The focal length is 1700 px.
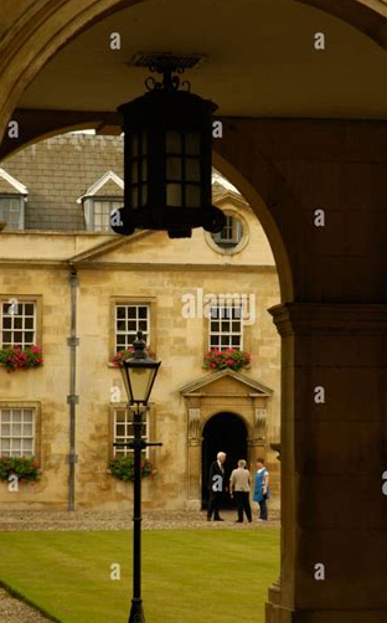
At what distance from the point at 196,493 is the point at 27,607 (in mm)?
24312

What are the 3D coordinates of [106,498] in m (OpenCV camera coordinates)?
(-2.31, 4.92, 44.75)

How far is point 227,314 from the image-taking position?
152 feet

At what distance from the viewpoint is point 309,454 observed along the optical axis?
12.2m

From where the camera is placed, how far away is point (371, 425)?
40.1ft

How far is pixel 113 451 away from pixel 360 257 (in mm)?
33149

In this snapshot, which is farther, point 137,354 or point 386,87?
point 137,354

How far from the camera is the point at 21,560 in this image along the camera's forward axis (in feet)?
92.7

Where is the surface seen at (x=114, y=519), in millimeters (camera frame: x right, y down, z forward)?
(-1936, 5106, 41675)

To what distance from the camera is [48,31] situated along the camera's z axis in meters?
8.00

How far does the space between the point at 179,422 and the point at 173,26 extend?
117ft

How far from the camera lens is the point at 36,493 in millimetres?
44744

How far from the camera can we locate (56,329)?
149ft

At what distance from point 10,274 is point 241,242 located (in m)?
6.26

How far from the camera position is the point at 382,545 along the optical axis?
477 inches

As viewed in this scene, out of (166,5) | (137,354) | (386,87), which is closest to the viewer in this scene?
(166,5)

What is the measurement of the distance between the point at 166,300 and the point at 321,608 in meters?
34.2

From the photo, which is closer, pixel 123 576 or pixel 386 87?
pixel 386 87

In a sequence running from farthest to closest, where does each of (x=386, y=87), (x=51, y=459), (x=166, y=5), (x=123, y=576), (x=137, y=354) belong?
1. (x=51, y=459)
2. (x=123, y=576)
3. (x=137, y=354)
4. (x=386, y=87)
5. (x=166, y=5)

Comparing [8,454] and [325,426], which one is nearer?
[325,426]

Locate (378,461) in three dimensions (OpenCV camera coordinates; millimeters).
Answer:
(1336, 1077, 12200)

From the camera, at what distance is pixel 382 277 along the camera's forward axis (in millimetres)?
12331

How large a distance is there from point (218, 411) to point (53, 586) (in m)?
22.4
